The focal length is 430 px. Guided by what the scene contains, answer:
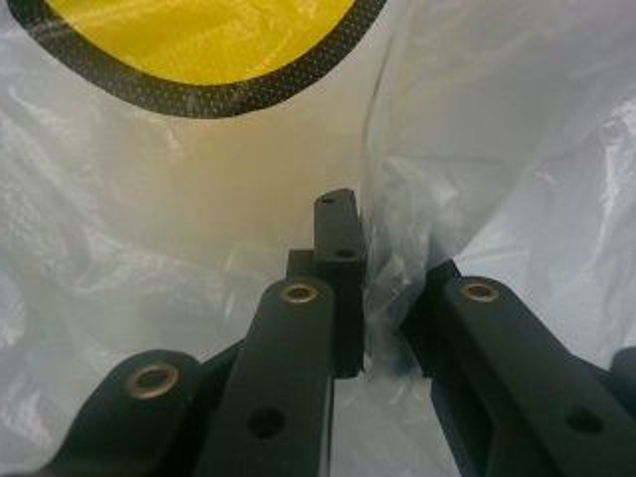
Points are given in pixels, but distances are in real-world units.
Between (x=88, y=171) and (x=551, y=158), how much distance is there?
162 millimetres

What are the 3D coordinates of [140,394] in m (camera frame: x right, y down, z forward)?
(-0.023, 0.020, 0.057)

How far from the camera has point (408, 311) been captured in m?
0.087

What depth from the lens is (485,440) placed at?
0.060 m

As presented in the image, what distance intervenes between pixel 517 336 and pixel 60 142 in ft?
0.491

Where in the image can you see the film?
(380, 269)

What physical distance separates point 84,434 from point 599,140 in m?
0.180

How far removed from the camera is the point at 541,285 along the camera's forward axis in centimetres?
15.0

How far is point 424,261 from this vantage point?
3.45 inches

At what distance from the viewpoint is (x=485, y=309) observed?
0.235ft

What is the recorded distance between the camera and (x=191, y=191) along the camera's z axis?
15.2 cm

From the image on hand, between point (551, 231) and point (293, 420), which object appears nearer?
point (293, 420)

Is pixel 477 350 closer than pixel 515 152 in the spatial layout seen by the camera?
Yes

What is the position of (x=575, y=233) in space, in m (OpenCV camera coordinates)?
(0.092, -0.002, 0.149)

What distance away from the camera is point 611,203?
0.150 meters

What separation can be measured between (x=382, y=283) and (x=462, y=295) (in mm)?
18

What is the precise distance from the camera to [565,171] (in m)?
0.152

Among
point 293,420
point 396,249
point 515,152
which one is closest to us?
point 293,420
